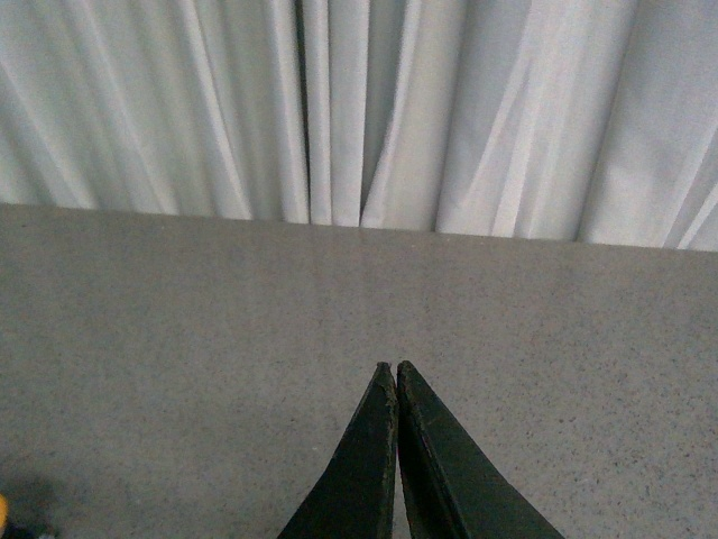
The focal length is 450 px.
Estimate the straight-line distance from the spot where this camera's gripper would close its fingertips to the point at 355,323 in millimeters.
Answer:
351

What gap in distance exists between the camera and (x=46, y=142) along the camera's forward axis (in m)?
0.620

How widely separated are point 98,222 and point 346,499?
711 mm

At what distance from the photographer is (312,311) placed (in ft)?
1.534

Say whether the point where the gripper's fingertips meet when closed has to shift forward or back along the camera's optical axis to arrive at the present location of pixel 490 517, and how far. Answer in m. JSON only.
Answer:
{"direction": "back", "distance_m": 0.041}

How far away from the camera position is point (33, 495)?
31.0 cm

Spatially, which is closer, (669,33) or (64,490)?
(64,490)

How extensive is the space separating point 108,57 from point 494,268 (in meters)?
0.532

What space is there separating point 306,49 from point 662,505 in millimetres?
496

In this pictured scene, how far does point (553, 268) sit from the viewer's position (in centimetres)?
52.0

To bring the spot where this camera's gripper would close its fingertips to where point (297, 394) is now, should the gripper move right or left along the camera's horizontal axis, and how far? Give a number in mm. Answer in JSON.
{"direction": "left", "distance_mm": 60}

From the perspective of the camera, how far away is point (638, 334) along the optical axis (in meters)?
0.427

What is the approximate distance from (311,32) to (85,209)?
0.466 m

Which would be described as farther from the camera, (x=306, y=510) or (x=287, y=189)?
(x=287, y=189)

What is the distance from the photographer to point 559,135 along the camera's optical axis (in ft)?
1.657

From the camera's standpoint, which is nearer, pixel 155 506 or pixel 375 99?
pixel 155 506

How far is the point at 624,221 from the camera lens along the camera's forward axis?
533mm

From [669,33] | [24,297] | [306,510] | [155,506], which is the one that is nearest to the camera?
[306,510]

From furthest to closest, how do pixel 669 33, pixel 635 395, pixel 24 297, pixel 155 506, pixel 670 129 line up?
pixel 24 297 → pixel 670 129 → pixel 669 33 → pixel 635 395 → pixel 155 506

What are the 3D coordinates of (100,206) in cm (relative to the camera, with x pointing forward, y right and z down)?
(70.3, -41.0, -10.9)

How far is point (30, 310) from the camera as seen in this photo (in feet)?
1.591

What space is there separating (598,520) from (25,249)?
70.2 cm

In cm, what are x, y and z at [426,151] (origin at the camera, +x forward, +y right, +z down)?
(54.8, 8.3, -15.2)

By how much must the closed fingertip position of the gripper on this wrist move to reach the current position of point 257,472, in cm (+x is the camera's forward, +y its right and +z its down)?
(21.8, -8.1, 11.9)

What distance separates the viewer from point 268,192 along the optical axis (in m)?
0.629

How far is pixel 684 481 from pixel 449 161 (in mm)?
381

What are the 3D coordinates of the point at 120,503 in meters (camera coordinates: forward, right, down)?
(0.303, -0.163, 0.156)
